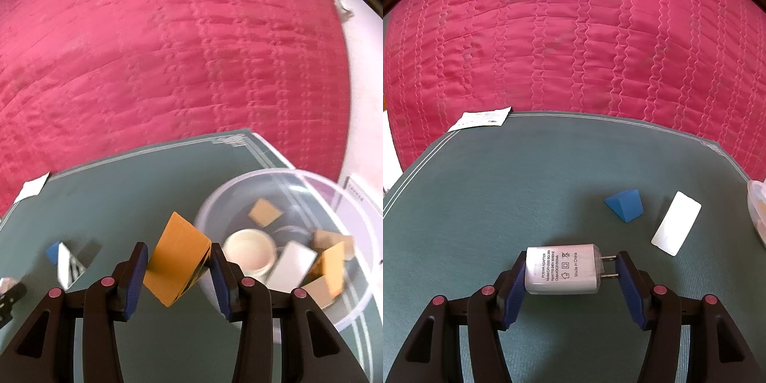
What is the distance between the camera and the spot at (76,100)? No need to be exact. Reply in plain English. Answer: Approximately 15 in.
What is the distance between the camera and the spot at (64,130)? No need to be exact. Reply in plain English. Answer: Approximately 16 in.
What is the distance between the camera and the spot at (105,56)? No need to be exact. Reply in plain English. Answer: Approximately 13 in.
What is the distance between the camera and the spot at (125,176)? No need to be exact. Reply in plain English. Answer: Approximately 14 in.
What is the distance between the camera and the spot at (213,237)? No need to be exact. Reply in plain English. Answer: Approximately 8 in.
